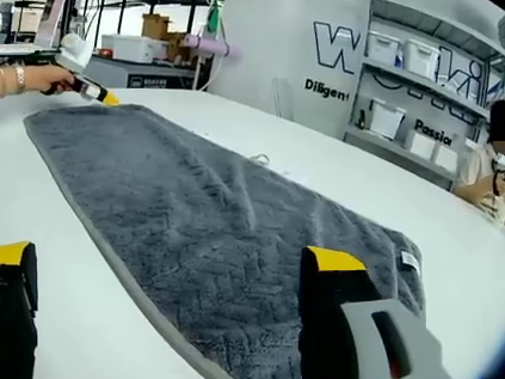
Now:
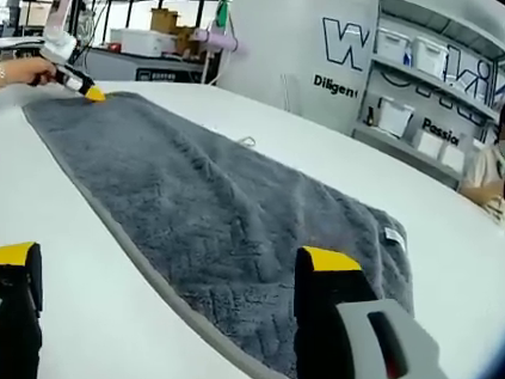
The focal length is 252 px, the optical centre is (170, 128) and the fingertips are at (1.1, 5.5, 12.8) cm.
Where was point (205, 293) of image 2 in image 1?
[219, 339]
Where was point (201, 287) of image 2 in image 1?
[213, 333]
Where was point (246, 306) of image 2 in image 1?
[262, 351]
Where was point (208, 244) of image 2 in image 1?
[220, 282]
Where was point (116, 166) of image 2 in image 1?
[121, 191]
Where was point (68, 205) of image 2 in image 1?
[71, 228]
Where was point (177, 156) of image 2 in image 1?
[187, 178]
